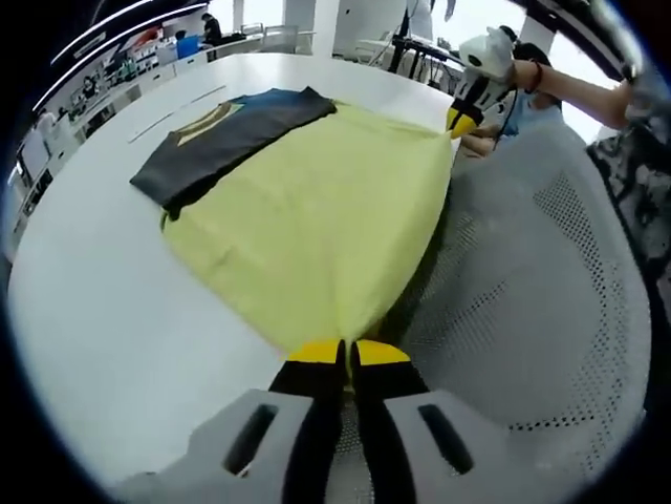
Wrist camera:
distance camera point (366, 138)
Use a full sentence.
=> From the look of it, point (366, 138) is 277 millimeters from the camera.
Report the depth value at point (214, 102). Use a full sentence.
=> From the viewpoint of this photo, point (214, 102) is 334 millimeters away.
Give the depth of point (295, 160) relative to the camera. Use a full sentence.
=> The distance from the camera to point (295, 160) comes out to 234 millimeters.
